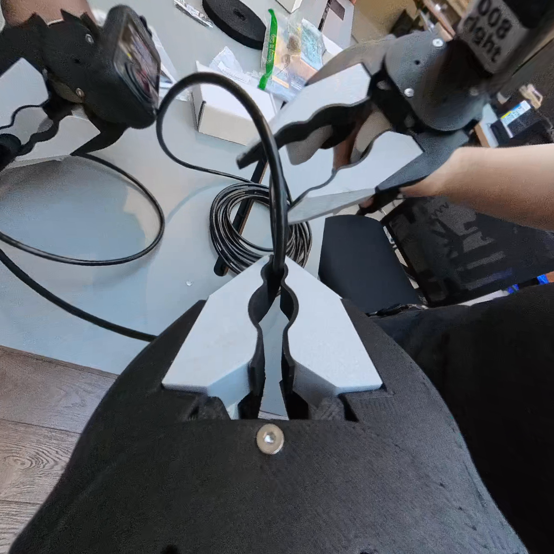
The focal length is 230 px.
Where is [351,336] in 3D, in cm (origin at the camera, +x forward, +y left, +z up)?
(7.9, -2.5, -2.0)

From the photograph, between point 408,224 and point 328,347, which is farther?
point 408,224

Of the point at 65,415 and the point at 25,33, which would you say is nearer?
the point at 25,33

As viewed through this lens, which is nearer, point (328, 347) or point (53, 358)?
point (328, 347)

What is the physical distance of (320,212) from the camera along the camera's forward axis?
148 millimetres

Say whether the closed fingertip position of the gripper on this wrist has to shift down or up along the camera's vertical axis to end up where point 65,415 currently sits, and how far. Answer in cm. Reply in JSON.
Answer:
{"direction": "down", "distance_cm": 44.9}

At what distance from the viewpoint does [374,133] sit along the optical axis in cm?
17.1

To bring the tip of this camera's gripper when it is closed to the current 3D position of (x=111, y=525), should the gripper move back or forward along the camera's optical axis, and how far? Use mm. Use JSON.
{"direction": "back", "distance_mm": 113}

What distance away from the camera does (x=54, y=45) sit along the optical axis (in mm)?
164

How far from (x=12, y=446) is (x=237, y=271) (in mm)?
898

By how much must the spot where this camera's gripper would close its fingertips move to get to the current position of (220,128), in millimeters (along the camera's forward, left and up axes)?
(279, 104, 262)

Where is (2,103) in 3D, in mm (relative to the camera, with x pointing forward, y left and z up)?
(176, 208, 131)

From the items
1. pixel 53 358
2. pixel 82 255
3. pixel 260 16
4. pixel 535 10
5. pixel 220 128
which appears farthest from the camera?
pixel 260 16

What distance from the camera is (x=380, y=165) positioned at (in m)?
0.145

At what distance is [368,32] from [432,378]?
710.3 centimetres

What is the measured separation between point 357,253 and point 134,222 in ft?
2.582

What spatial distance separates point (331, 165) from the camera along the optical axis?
609 millimetres

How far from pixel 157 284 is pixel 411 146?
0.961 feet

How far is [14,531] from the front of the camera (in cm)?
60.4

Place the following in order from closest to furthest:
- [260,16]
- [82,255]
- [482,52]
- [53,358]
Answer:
[482,52], [53,358], [82,255], [260,16]

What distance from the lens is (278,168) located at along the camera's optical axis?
103 millimetres

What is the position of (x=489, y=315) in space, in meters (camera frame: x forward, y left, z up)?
(0.222, -0.203, -0.037)

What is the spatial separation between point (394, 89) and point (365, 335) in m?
0.163

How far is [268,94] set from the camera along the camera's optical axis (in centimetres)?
49.4

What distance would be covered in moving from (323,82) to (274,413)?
1.112 ft

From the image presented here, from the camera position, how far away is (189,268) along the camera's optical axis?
32.2 cm

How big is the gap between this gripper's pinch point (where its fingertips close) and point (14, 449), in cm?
102.6
